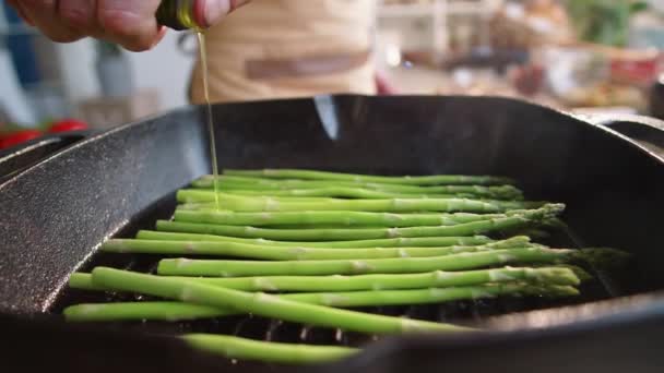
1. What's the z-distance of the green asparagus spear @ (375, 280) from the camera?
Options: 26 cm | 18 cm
26 cm
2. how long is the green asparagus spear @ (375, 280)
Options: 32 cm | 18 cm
18 cm
